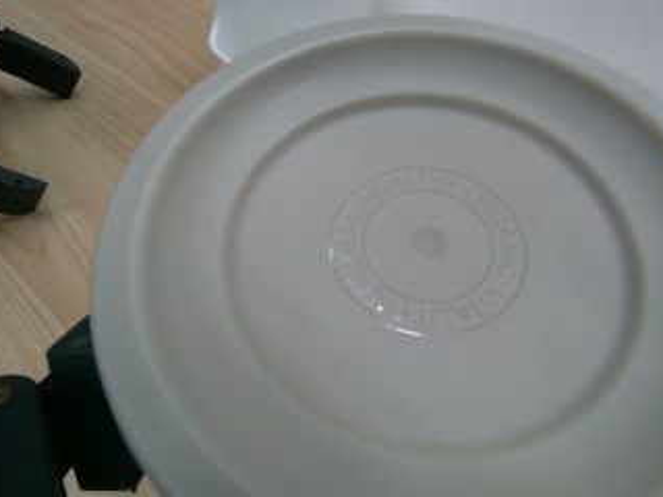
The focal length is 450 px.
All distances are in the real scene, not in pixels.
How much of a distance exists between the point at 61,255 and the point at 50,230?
0.02 m

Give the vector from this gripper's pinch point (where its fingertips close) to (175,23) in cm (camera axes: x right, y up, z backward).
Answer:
(-12.9, 17.0, -22.2)

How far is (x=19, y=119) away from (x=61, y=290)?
13.9 centimetres

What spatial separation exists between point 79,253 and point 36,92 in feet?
0.47

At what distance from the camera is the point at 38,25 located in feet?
1.13

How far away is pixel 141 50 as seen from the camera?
316 mm

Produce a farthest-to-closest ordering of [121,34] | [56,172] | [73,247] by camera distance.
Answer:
[121,34] → [56,172] → [73,247]

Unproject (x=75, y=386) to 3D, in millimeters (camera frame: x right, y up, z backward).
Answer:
(-36, -19, -65)

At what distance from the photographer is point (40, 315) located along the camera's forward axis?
0.655ft

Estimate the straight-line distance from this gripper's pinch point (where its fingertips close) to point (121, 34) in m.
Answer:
0.32

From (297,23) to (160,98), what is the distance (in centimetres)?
9.7

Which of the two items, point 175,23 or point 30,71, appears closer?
point 30,71

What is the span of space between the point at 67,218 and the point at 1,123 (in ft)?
0.33

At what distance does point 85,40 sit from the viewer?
327mm

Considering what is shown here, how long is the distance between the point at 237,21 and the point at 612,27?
0.18 metres

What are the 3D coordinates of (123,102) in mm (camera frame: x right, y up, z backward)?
(-127, 90, -283)

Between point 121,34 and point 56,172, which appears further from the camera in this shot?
point 121,34

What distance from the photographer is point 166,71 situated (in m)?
0.30

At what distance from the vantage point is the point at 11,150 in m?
0.26

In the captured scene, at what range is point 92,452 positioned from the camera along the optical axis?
0.07 meters

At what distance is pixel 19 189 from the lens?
21.3cm

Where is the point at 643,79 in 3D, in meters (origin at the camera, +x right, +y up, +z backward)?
(0.144, 0.078, -0.198)

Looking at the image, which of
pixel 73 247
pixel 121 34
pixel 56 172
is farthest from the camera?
pixel 121 34

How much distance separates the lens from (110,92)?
0.29 meters

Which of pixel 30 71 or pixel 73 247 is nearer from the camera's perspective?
pixel 73 247
